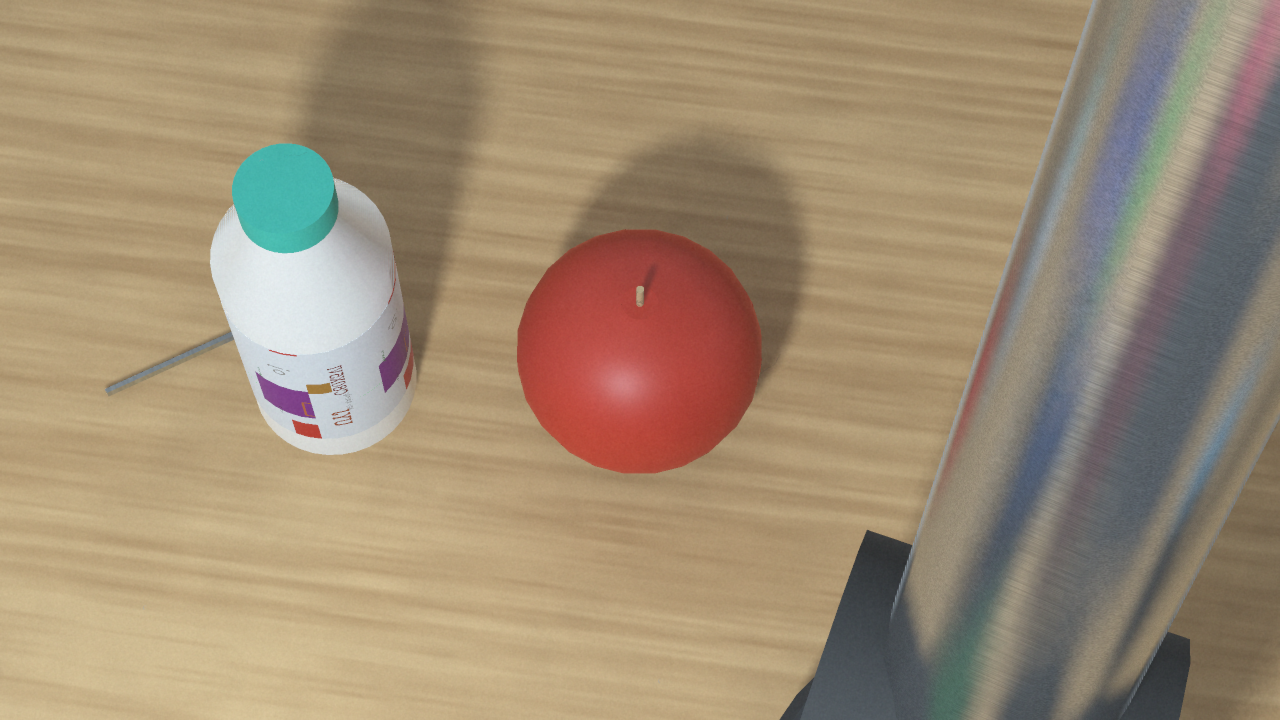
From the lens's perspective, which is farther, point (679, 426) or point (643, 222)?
point (643, 222)

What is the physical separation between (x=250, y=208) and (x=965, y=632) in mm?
257

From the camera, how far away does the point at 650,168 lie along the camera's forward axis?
2.863ft

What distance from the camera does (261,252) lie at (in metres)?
0.720

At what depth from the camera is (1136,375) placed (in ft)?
1.560

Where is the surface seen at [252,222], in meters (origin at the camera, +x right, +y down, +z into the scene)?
(-0.113, -0.040, 0.703)

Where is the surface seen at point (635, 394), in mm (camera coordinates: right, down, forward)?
(-1, 11, 764)

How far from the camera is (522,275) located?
85.5 centimetres

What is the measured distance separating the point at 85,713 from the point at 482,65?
0.903 ft

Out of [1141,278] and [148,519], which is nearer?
[1141,278]

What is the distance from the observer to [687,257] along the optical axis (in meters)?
0.781

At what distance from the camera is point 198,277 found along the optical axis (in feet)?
2.801

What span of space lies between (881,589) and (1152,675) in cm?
7.4

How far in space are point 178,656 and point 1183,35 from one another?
48.4 cm

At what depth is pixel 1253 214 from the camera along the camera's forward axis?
16.96 inches

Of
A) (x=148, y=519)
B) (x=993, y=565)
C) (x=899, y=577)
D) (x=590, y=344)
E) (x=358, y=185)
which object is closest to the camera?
(x=993, y=565)

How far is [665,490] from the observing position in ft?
2.697
